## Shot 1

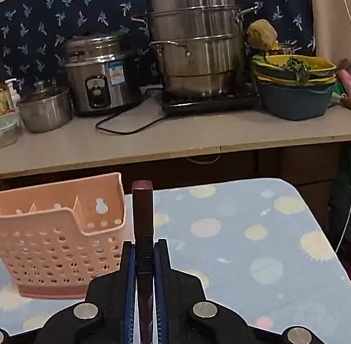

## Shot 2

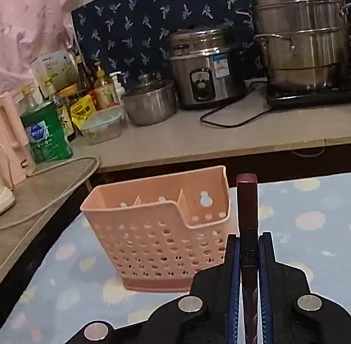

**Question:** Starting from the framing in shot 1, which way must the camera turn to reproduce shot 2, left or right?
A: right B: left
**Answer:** B

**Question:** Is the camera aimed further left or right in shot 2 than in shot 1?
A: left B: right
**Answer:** A

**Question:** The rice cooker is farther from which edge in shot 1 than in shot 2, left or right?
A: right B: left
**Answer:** A

